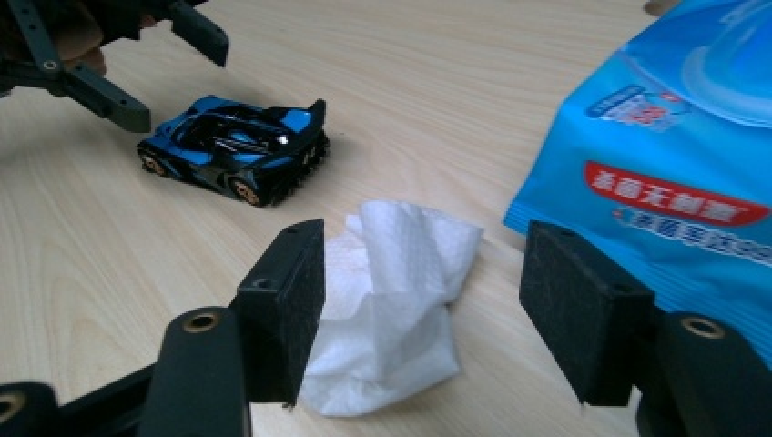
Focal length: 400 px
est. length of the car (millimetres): 124
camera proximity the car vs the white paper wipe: white paper wipe
